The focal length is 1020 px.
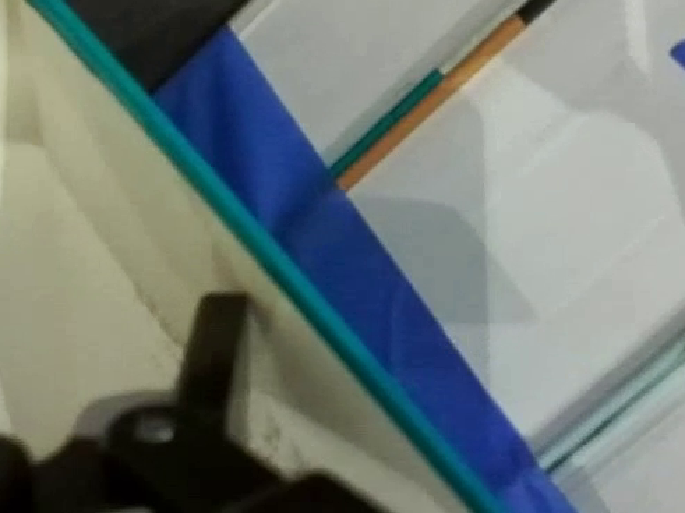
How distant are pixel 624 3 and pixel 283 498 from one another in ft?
0.503

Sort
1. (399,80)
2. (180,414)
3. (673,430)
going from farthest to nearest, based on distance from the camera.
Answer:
(399,80) > (673,430) > (180,414)

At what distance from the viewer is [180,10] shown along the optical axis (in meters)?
0.238

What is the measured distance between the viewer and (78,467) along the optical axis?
117 millimetres

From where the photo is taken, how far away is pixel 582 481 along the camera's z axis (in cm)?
20.2

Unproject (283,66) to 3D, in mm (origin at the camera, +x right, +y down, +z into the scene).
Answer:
(-14, -45, 241)

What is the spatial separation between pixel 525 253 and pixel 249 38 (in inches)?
3.41

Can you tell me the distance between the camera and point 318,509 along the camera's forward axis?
0.095m

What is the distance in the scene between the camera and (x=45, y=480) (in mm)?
114

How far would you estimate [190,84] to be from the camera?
248 mm

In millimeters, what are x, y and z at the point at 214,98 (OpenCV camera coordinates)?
(-31, -38, 243)

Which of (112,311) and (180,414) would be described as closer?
(180,414)

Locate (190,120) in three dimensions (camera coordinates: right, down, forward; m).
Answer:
(-0.037, -0.033, 0.246)

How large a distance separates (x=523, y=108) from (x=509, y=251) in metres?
0.031

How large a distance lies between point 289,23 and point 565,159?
0.247 feet

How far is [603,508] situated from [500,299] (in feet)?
0.150

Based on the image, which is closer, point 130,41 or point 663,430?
point 663,430

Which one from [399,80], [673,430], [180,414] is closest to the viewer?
[180,414]

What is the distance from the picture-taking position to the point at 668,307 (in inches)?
8.01

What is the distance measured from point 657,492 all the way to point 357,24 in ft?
0.396

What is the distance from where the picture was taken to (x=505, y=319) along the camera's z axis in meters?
0.211

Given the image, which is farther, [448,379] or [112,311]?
[112,311]

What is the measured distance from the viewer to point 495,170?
218 millimetres
